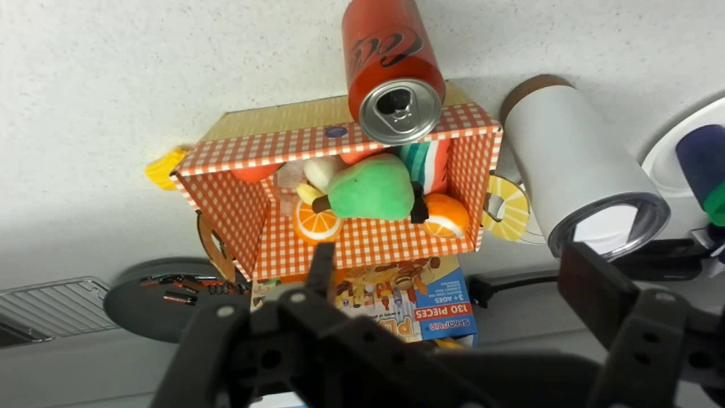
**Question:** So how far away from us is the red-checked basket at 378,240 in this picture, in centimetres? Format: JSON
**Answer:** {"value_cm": 46.7}

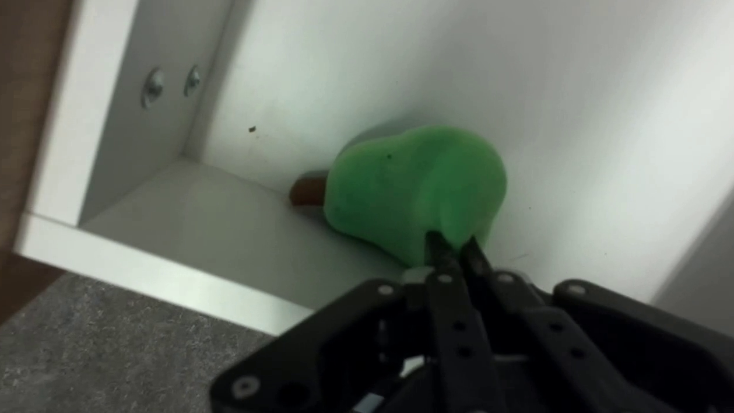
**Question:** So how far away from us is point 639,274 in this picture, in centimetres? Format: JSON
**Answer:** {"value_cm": 24.9}

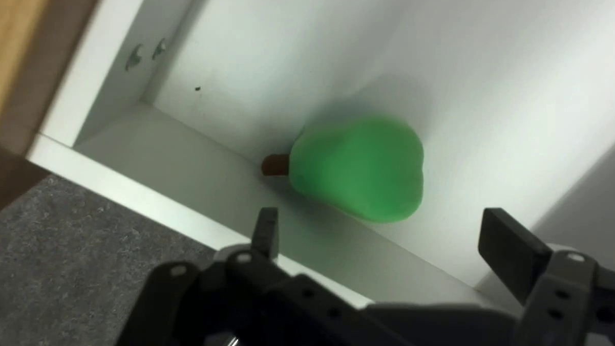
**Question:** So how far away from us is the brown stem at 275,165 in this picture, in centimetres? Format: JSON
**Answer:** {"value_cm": 23.9}

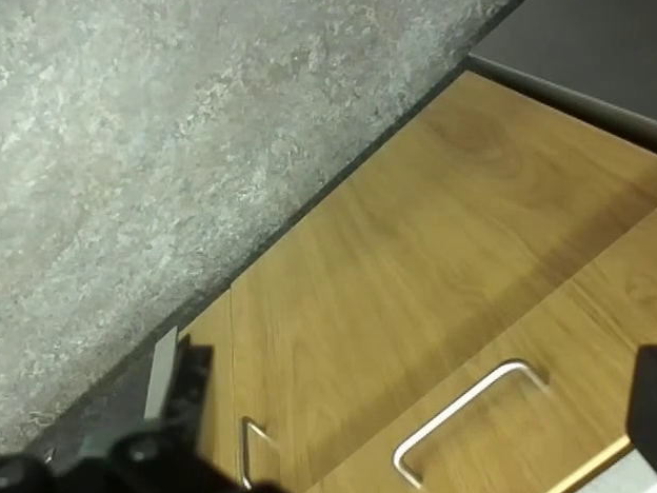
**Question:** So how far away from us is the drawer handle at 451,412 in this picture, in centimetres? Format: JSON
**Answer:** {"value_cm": 51.2}

